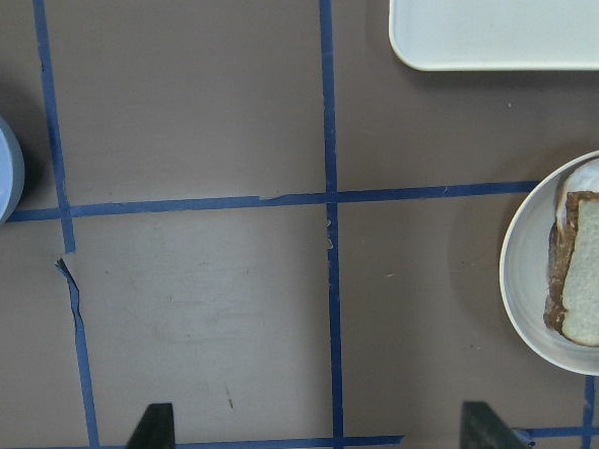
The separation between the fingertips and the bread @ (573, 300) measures 347 millimetres.
